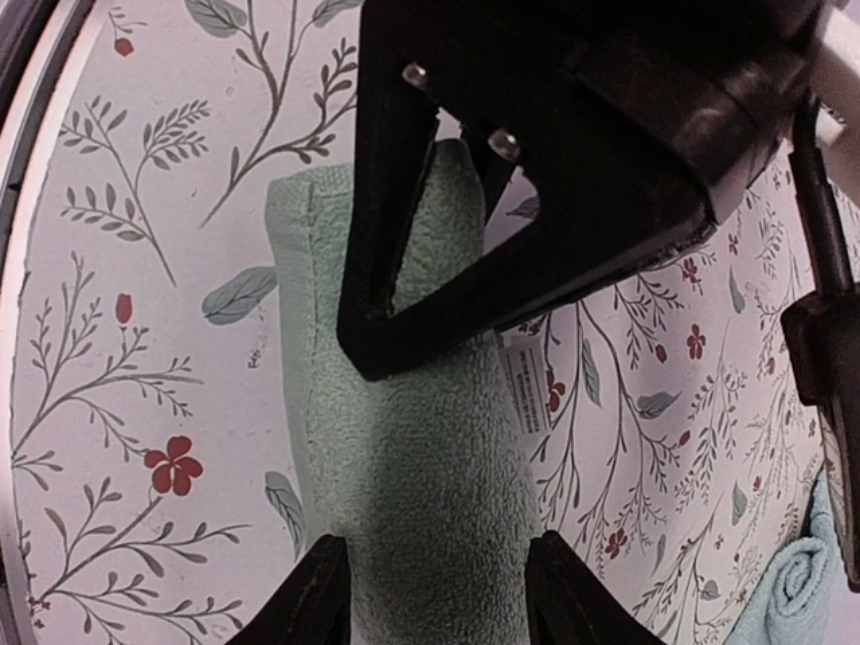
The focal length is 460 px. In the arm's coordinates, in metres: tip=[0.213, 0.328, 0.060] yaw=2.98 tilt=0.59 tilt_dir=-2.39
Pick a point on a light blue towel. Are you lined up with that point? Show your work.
Light blue towel: at (771, 618)
Going straight down, the gripper lands at: (435, 550)
Gap right in the image ~ 0.280 m
Gap up in the image ~ -0.173 m
Image right, in the arm's axes = (cos(yaw), sin(yaw)) = (cos(2.98), sin(2.98)) = (-0.987, 0.161)
Image up, in the arm's axes = (-sin(yaw), cos(yaw)) = (-0.161, -0.987)
Move = gap right * image right + gap up * image up = 0.280 * (-0.987, 0.161) + (-0.173) * (-0.161, -0.987) = (-0.249, 0.216) m
Target = tip + move = (0.213, 0.328) + (-0.249, 0.216) = (-0.036, 0.544) m
Distance to move = sqrt((-0.249)**2 + 0.216**2) = 0.330 m
Lined up (within 0.02 m)? 0.330 >= 0.02, so no
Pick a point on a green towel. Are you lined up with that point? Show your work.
Green towel: at (413, 464)
Going straight down, the gripper lands at: (435, 550)
Gap right in the image ~ -0.003 m
Gap up in the image ~ 0.020 m
Image right, in the arm's axes = (cos(yaw), sin(yaw)) = (cos(2.98), sin(2.98)) = (-0.987, 0.161)
Image up, in the arm's axes = (-sin(yaw), cos(yaw)) = (-0.161, -0.987)
Move = gap right * image right + gap up * image up = -0.003 * (-0.987, 0.161) + 0.020 * (-0.161, -0.987) = (0.000, -0.020) m
Target = tip + move = (0.213, 0.328) + (0.000, -0.020) = (0.213, 0.308) m
Distance to move = sqrt(0.000**2 + (-0.020)**2) = 0.02000 m
Lined up (within 0.02 m)? 0.02000 >= 0.02, so no
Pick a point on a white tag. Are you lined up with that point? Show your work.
White tag: at (524, 356)
Going straight down, the gripper lands at: (435, 550)
Gap right in the image ~ 0.057 m
Gap up in the image ~ 0.039 m
Image right, in the arm's axes = (cos(yaw), sin(yaw)) = (cos(2.98), sin(2.98)) = (-0.987, 0.161)
Image up, in the arm's axes = (-sin(yaw), cos(yaw)) = (-0.161, -0.987)
Move = gap right * image right + gap up * image up = 0.057 * (-0.987, 0.161) + 0.039 * (-0.161, -0.987) = (-0.063, -0.029) m
Target = tip + move = (0.213, 0.328) + (-0.063, -0.029) = (0.150, 0.299) m
Distance to move = sqrt((-0.063)**2 + (-0.029)**2) = 0.069 m
Lined up (within 0.02 m)? 0.069 >= 0.02, so no
